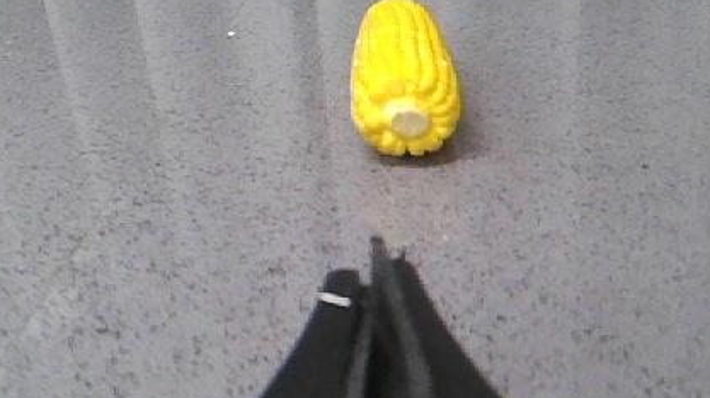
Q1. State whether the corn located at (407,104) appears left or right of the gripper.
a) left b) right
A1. b) right

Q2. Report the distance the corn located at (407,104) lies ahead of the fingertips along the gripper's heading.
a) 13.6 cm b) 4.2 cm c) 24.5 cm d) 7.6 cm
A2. c) 24.5 cm

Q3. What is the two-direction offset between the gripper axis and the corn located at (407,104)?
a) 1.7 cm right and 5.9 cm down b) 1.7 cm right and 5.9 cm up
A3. a) 1.7 cm right and 5.9 cm down

